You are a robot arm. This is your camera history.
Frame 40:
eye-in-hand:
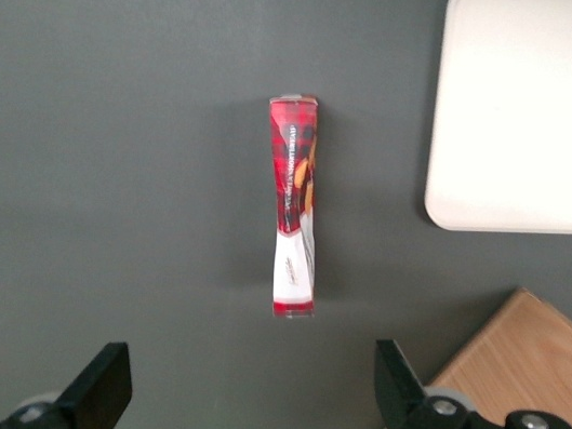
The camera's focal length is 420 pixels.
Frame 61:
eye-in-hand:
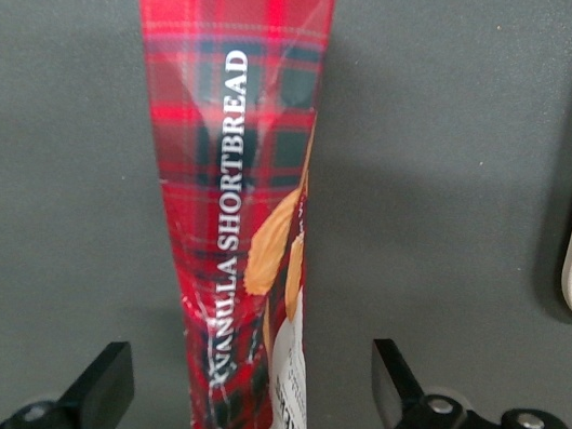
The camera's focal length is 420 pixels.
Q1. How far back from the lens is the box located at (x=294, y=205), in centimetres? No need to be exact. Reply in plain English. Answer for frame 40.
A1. That's 38cm.

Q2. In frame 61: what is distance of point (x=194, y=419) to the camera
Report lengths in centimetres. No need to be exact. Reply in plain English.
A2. Point (x=194, y=419) sits about 10cm away.

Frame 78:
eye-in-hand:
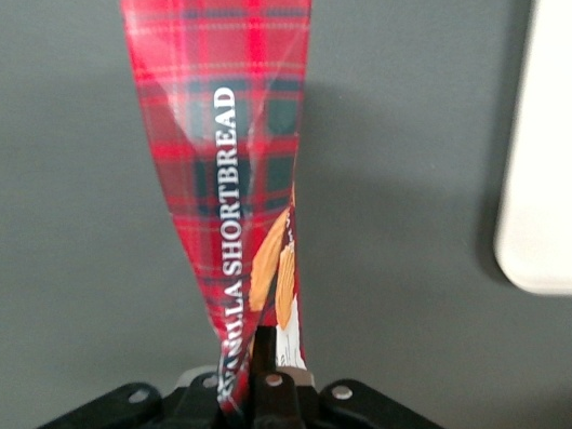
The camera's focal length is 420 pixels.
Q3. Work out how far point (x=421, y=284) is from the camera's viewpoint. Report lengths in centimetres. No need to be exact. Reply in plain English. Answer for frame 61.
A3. Depth: 21cm.

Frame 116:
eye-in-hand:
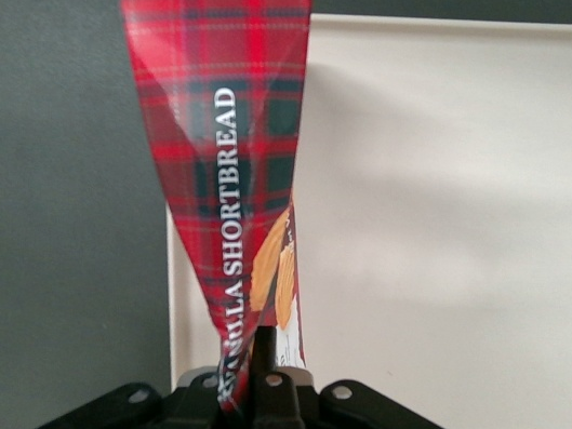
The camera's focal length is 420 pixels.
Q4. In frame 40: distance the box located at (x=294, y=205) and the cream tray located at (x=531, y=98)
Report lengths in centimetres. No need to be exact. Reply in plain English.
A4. approx 29cm

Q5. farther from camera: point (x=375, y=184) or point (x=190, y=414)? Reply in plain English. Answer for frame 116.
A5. It would be point (x=375, y=184).

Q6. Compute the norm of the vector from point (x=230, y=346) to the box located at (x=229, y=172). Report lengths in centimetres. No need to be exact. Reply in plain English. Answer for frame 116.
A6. I'd say 4cm.

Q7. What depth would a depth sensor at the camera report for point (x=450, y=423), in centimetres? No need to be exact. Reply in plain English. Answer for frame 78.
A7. Maybe 33cm.

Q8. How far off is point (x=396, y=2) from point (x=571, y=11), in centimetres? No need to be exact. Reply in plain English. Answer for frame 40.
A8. roughly 18cm

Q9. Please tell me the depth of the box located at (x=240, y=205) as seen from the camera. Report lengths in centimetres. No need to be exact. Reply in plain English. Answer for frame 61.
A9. I'd say 8cm.

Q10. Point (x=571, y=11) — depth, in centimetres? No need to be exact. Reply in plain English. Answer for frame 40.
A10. It's roughly 43cm from the lens.

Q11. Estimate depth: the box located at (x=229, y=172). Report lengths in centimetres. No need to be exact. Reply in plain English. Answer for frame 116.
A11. Somewhere near 8cm.

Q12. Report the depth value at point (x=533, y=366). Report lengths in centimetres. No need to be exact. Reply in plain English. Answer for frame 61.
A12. About 23cm from the camera.

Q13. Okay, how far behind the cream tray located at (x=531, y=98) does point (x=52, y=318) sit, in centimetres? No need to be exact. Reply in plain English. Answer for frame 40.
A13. Point (x=52, y=318) is farther by 9cm.

